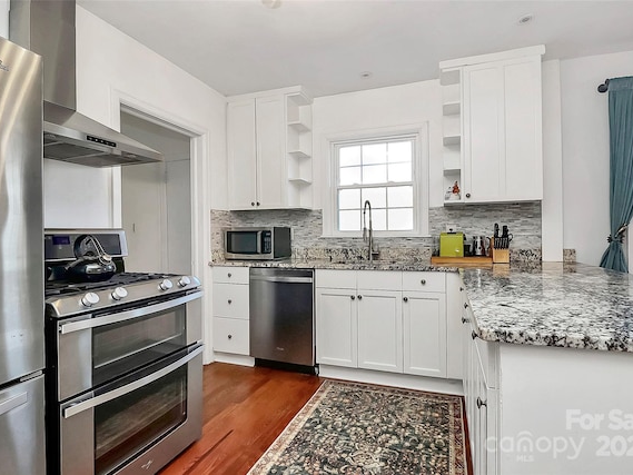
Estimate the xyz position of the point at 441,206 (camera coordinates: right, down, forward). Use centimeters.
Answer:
(112, -28, 323)

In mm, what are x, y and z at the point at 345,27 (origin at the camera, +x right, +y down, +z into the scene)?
(194, -1398, 2398)

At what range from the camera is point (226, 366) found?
331 cm

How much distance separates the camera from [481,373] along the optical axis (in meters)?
1.24

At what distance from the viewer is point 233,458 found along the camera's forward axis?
6.23ft

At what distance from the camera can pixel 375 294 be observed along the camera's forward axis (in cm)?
283

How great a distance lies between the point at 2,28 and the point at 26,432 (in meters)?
1.88

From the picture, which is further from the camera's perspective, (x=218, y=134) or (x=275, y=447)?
(x=218, y=134)

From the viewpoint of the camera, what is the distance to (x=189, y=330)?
1969 millimetres

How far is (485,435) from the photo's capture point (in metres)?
1.11

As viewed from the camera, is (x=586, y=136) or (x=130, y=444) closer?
(x=130, y=444)

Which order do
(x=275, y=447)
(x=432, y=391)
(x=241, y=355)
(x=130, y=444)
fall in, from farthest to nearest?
1. (x=241, y=355)
2. (x=432, y=391)
3. (x=275, y=447)
4. (x=130, y=444)

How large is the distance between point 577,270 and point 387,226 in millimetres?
1590

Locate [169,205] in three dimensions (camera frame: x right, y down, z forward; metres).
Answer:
(-1.82, -0.40, 4.52)

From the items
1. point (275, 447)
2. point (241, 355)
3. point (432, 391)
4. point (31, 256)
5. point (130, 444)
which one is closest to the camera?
point (31, 256)

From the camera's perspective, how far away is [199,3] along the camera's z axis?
2175mm

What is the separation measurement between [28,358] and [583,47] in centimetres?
378

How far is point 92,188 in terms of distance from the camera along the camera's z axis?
7.60 ft

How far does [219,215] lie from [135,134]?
5.82ft

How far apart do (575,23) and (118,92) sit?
3094mm

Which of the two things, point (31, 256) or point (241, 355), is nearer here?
point (31, 256)

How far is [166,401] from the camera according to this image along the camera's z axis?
184cm

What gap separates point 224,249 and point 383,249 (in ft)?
5.05
